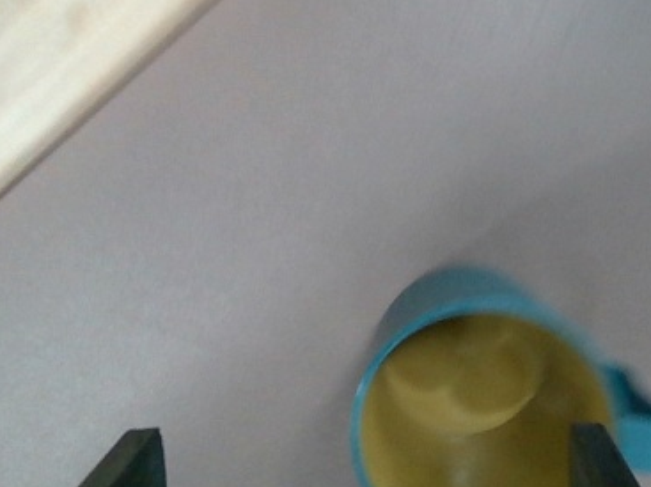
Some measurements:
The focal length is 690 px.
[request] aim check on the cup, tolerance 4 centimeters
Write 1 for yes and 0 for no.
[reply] 0
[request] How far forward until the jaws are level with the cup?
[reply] Still 12.4 centimeters.
